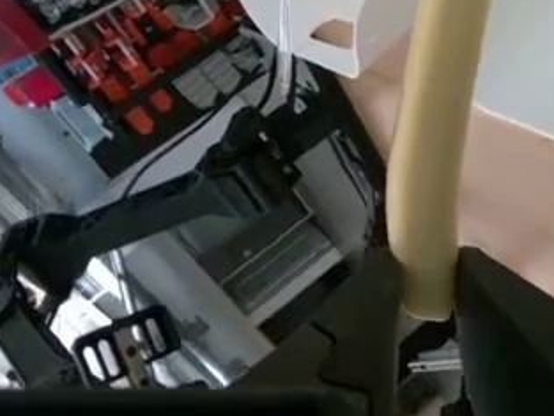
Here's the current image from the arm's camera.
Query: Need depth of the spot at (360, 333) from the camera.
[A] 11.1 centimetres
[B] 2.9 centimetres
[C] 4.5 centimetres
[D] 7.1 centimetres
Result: D
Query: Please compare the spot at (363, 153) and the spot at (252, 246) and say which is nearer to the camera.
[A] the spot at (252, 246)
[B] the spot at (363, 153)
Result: B
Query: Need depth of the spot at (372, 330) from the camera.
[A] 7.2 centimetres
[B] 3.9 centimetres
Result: A
